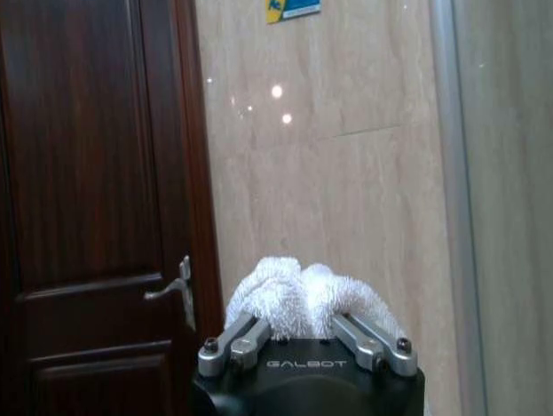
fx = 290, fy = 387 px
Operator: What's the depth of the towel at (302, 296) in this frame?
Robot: 156 millimeters
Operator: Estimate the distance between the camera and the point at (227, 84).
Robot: 645 millimeters
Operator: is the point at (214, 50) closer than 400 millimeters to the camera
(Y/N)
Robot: N
